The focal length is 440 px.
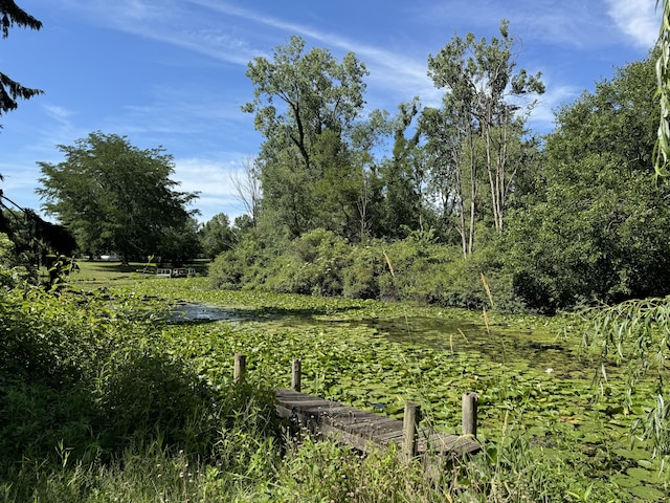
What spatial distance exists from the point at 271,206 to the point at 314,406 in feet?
93.3

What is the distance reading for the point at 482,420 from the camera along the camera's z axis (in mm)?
5020

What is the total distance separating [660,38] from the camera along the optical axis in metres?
1.84

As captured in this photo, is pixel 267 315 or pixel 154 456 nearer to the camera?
pixel 154 456

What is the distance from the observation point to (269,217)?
103 ft

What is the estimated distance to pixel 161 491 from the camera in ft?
9.24

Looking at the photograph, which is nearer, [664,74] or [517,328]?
[664,74]

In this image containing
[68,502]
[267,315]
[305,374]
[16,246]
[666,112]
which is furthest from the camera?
[267,315]

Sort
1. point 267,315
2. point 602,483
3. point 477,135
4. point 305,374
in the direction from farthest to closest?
point 477,135 → point 267,315 → point 305,374 → point 602,483

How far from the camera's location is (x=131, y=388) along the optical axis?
152 inches

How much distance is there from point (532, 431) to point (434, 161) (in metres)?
35.3

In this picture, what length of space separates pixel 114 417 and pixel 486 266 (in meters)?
15.5

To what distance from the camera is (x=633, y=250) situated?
44.3 feet

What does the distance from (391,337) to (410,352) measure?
1922 millimetres

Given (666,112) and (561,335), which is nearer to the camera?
(666,112)

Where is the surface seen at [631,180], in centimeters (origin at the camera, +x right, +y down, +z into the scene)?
(957, -228, 1419)

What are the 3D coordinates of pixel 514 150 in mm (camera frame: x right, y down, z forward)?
(11769, -6622, 28828)

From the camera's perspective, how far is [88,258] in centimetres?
4878

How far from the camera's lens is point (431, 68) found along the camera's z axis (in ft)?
79.7

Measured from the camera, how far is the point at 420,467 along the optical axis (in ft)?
9.40

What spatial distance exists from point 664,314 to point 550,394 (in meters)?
4.28

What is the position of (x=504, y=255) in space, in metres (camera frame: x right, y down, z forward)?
(6.12, 0.13, 15.91)

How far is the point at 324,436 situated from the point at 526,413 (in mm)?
2608
